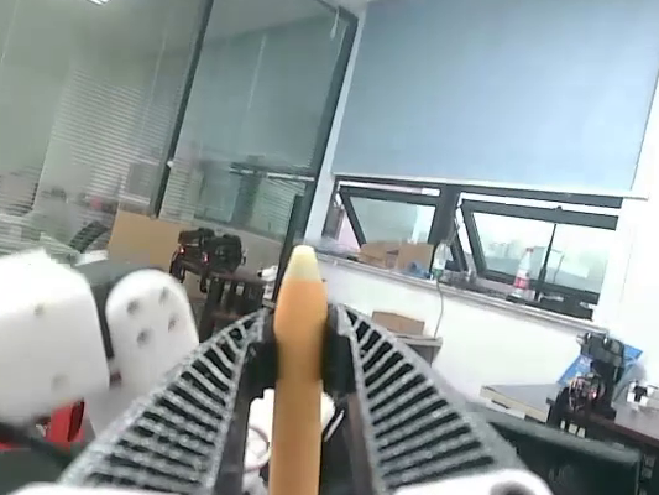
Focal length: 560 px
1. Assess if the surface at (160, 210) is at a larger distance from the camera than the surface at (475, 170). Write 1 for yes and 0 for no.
1
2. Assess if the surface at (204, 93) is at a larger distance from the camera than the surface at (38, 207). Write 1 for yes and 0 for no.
1
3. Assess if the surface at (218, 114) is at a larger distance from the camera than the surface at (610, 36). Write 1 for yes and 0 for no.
1
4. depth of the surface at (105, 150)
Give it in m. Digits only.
3.09
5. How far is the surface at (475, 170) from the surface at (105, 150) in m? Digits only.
1.98
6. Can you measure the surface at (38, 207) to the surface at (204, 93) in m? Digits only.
1.12
